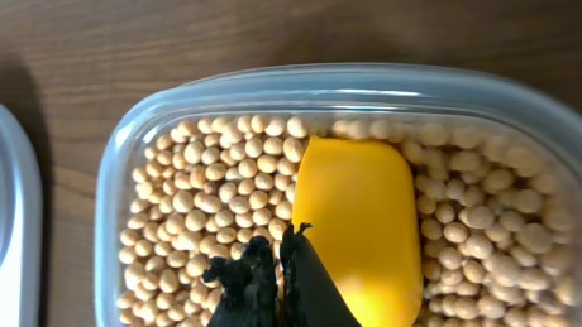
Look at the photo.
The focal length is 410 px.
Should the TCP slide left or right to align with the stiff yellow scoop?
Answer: Right
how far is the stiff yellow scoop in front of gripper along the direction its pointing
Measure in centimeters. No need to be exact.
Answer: 2 cm
